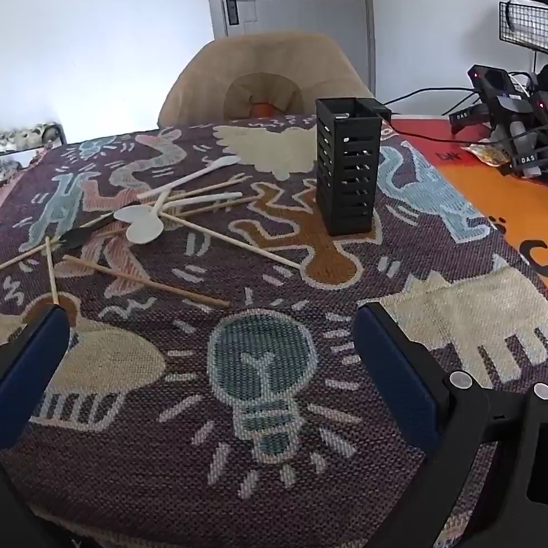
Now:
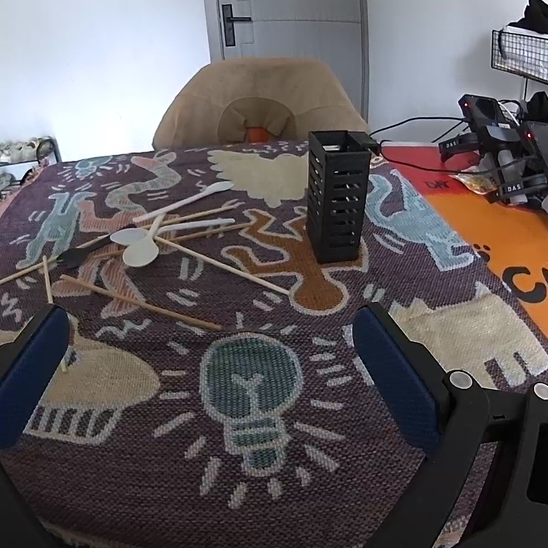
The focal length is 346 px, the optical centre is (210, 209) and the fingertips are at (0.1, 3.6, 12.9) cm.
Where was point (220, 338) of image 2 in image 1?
[228, 316]
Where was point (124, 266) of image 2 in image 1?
[128, 244]
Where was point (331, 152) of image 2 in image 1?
[340, 119]
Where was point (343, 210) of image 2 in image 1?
[354, 180]
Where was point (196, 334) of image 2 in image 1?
[203, 312]
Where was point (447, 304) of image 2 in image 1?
[464, 277]
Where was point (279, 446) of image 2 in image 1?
[292, 430]
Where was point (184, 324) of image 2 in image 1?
[190, 301]
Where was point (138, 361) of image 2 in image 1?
[142, 342]
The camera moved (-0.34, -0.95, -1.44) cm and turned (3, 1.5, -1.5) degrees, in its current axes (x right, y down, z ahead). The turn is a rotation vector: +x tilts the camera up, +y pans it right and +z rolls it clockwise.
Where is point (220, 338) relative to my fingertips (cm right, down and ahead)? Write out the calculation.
Same point in image 1: (228, 316)
Lens distortion: small
With the camera's turn undone = (228, 316) rotated by (-3, -1.5, 1.5) degrees = (216, 336)
Shift in x = 216 - 220 = -4 px, too small to triangulate
Depth by eye: about 27.3 cm
Right of the camera: about 0.8 cm
Down from the camera: about 10.8 cm
From the fingertips = (right, down, depth) - fingertips = (0.8, 10.8, 27.3) - (0.1, 3.6, 12.9) = (0.7, 7.2, 14.4) cm
If I closed now, would that point be between the fingertips? no
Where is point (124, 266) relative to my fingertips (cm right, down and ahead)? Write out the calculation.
Same point in image 1: (128, 244)
Lens distortion: small
With the camera's turn undone = (128, 244) rotated by (-3, -1.5, 1.5) degrees = (117, 260)
Shift in x = 117 - 124 = -7 px, too small to triangulate
Depth by eye: about 37.6 cm
Right of the camera: about -9.6 cm
Down from the camera: about 6.5 cm
From the fingertips = (right, down, depth) - fingertips = (-9.6, 6.5, 37.6) - (0.1, 3.6, 12.9) = (-9.7, 2.9, 24.7) cm
If I closed now, would that point be between the fingertips? no
